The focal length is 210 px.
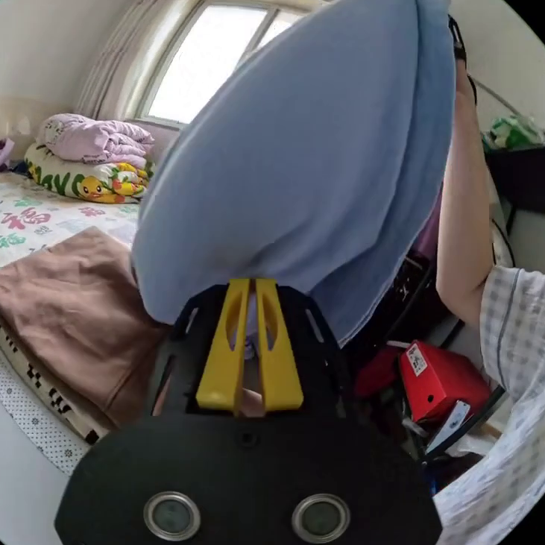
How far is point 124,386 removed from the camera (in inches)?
8.23

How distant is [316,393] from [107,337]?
335mm

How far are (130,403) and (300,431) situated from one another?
0.900 ft

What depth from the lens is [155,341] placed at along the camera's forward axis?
0.299 m

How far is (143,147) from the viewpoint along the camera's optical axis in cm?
109.8

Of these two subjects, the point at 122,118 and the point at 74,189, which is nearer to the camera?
the point at 74,189

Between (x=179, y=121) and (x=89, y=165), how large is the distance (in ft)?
3.162

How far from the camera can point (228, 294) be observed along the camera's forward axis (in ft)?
0.346

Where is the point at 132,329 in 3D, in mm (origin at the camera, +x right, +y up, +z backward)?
(-230, -95, -288)

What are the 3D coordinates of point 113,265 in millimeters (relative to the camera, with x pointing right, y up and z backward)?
(-333, 14, -359)

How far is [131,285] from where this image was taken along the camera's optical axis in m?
0.347

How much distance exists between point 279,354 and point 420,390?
720mm

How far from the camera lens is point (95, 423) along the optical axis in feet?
0.513

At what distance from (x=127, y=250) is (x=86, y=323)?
0.216 meters

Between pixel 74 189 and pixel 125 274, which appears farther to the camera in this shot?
pixel 74 189

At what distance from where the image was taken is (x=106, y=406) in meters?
0.175

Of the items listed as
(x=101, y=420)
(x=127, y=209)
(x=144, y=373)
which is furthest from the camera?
(x=127, y=209)

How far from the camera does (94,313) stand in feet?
0.872

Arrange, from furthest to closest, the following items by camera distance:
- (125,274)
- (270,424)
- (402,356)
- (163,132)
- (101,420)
1. (163,132)
2. (402,356)
3. (125,274)
4. (101,420)
5. (270,424)

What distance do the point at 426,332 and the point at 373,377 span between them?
305mm

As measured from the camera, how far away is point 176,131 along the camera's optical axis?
1.285m

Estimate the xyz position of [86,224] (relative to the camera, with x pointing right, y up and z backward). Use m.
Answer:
(-0.748, 0.200, -0.620)

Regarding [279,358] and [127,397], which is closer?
[279,358]
